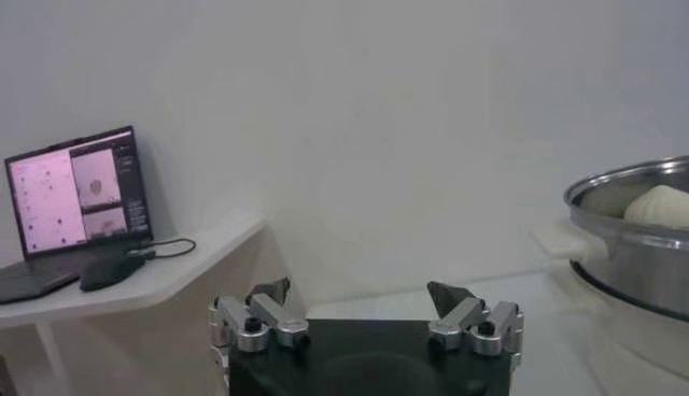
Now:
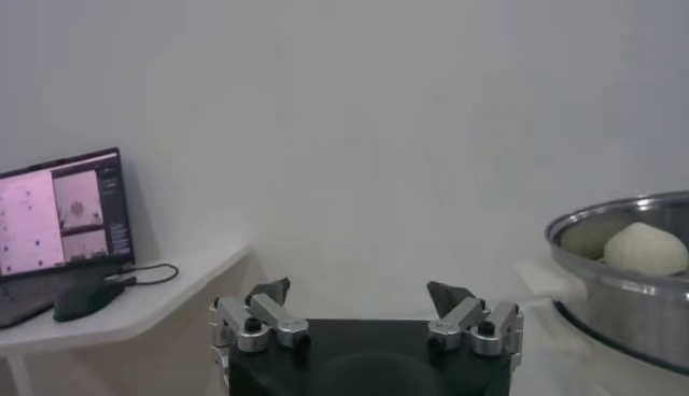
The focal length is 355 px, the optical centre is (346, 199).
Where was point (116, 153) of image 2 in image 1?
[131, 131]
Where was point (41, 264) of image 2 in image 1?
[64, 241]
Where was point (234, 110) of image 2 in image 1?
[245, 85]
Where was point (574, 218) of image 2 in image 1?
[594, 182]
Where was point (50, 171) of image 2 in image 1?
[68, 151]
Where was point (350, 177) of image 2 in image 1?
[363, 149]
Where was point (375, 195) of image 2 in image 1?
[388, 167]
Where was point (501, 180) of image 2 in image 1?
[516, 149]
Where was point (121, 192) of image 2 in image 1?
[137, 169]
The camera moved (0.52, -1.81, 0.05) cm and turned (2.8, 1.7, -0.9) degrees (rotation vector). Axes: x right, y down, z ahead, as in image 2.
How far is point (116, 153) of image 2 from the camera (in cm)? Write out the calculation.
Same point in image 1: (131, 131)
Lens distortion: small
Without the rotation = (131, 131) rotated by (-2.8, -1.7, 0.9) degrees = (119, 144)
Shift in y = 144 - 153 = -9 px, too small to triangulate
Depth ≈ 74.3 cm
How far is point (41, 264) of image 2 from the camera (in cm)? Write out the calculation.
Same point in image 1: (64, 241)
Lens distortion: small
Without the rotation = (64, 241) rotated by (-2.8, -1.7, 0.9) degrees = (44, 255)
Shift in y = 255 - 264 = -9 px, too small to triangulate
Depth ≈ 77.6 cm
